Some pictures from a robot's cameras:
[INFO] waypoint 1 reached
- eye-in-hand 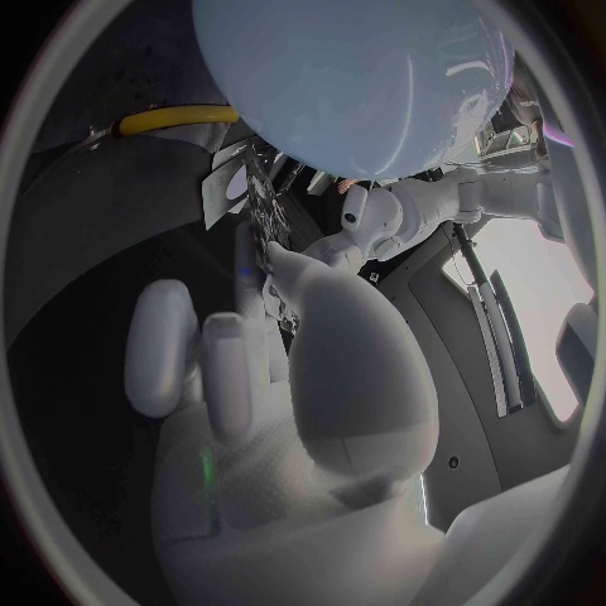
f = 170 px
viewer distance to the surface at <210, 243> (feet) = 2.3
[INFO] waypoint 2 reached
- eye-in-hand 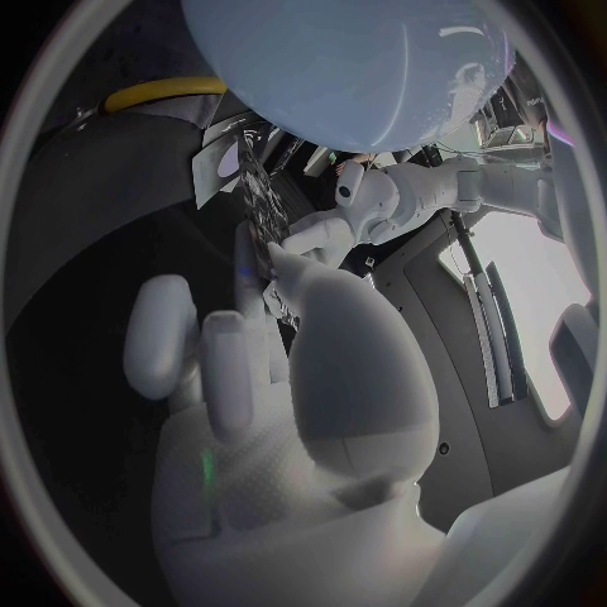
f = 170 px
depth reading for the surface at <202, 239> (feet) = 2.1
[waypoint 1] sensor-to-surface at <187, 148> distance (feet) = 0.5
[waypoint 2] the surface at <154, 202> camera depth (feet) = 0.6
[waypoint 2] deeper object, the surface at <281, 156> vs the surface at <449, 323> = surface at <449, 323>
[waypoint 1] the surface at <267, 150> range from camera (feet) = 0.9
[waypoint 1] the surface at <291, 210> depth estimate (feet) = 5.9
